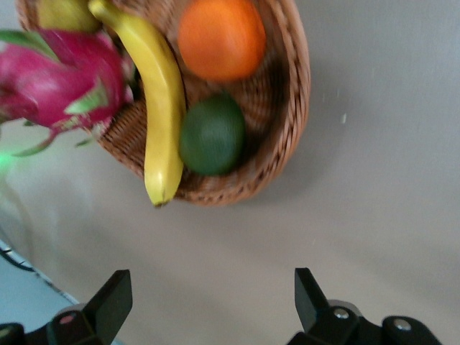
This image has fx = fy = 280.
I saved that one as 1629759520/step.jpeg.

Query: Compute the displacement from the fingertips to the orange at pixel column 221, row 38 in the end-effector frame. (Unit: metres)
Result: Looks like 0.004 m right, 0.155 m up and 0.063 m forward.
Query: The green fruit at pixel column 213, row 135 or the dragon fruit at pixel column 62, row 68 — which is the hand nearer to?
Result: Closer one's the green fruit.
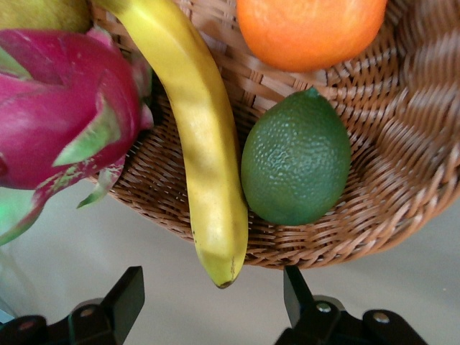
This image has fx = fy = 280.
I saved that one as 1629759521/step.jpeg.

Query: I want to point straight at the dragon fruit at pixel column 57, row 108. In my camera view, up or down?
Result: Move up in the image.
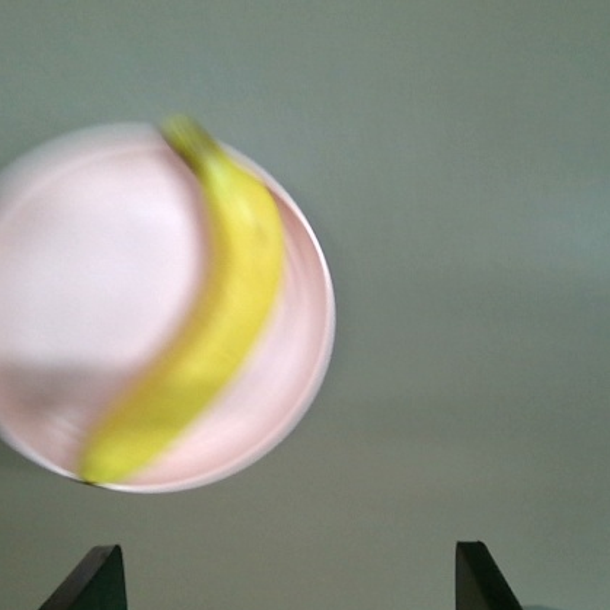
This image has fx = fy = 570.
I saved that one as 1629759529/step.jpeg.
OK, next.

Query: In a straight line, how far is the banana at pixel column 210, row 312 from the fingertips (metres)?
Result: It's 0.176 m.
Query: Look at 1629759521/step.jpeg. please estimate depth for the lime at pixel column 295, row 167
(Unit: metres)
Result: Approximately 0.151 m.
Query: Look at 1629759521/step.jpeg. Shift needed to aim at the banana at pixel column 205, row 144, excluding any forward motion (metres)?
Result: 0.006 m left and 0.076 m up.
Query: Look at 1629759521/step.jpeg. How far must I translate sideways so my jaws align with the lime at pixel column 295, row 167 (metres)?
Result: 0.045 m right, roughly.
